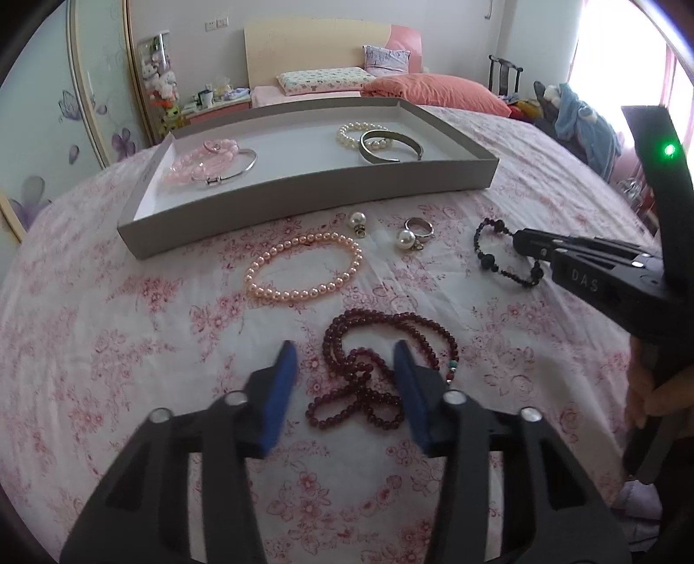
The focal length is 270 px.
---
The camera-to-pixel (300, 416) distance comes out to 11 cm.
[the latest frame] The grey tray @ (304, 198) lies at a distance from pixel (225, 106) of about 183 cm.
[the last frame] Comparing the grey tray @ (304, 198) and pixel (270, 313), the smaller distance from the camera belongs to pixel (270, 313).
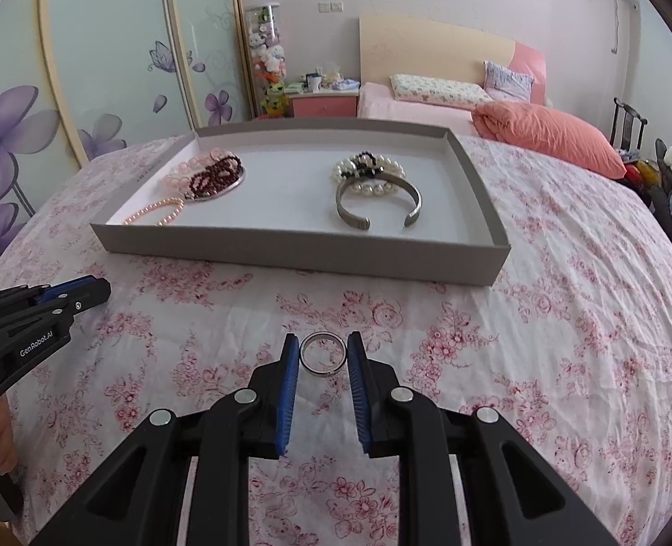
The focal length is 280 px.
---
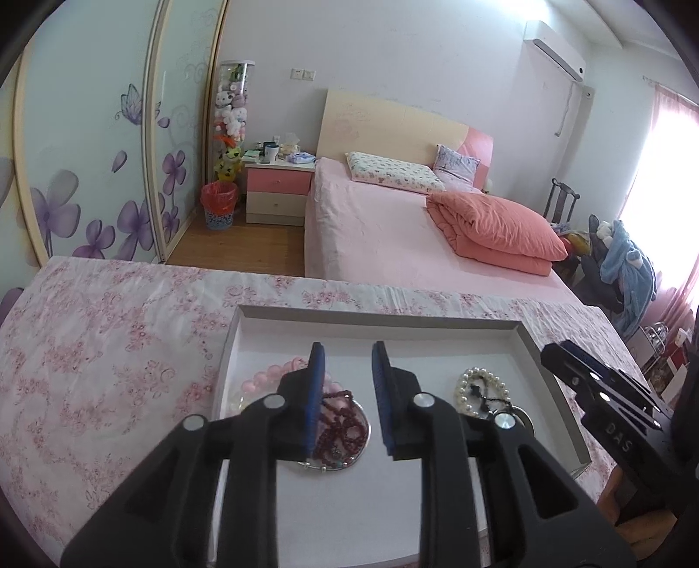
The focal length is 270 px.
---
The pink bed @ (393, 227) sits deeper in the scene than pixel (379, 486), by 104 cm.
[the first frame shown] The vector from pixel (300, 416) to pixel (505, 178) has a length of 31 cm.
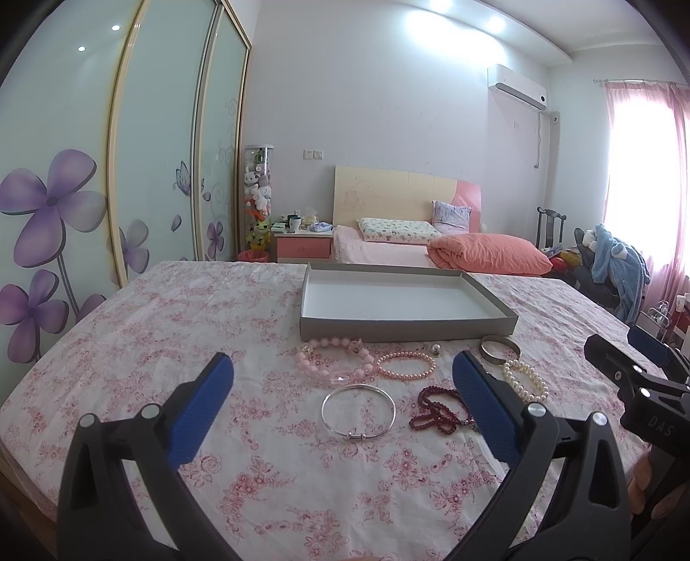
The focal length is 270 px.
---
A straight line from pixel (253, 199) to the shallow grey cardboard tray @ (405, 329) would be 206 cm long.
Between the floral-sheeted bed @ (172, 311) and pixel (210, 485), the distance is 30 cm.
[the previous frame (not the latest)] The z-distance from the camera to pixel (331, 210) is 120 cm.
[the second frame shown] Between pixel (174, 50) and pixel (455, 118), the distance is 154 cm.
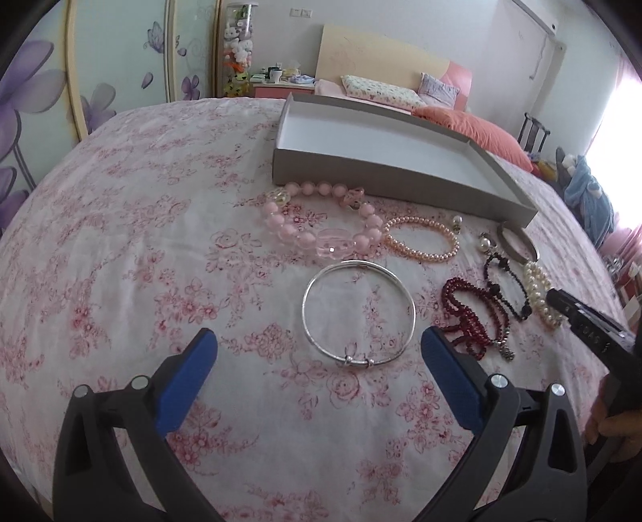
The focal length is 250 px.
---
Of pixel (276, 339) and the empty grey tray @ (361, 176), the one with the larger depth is the empty grey tray @ (361, 176).
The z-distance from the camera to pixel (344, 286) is 15 cm.
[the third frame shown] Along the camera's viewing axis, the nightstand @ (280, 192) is 171 cm out.
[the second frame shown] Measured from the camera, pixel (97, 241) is 22 cm away.
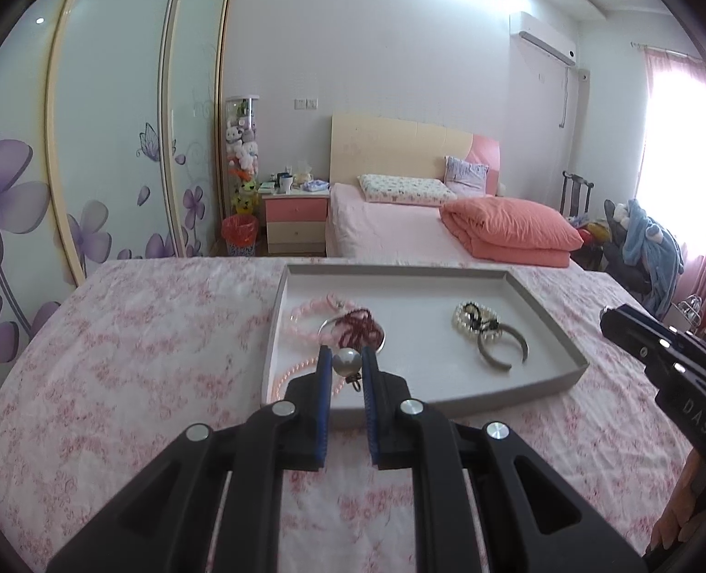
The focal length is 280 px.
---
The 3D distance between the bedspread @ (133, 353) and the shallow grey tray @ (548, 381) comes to 42 cm.
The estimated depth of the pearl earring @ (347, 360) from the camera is 12 cm.
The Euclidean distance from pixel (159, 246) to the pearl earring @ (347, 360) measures 145 cm.
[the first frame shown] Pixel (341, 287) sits 15 cm from the camera.
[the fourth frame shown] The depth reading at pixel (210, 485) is 13 cm.
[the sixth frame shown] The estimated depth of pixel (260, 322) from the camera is 30 cm.
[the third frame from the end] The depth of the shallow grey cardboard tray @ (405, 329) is 33 cm.
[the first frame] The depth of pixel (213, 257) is 16 cm.
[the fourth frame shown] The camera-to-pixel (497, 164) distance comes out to 232 cm.
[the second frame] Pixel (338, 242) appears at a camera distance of 15 cm.
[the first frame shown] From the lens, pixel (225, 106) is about 137 cm away.
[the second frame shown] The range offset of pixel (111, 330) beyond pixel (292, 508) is 6 cm.
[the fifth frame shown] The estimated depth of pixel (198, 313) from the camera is 12 cm.
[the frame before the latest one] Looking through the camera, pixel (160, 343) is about 11 cm away.
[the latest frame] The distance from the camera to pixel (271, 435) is 6 cm.
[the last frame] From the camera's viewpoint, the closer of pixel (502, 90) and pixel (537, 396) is pixel (537, 396).
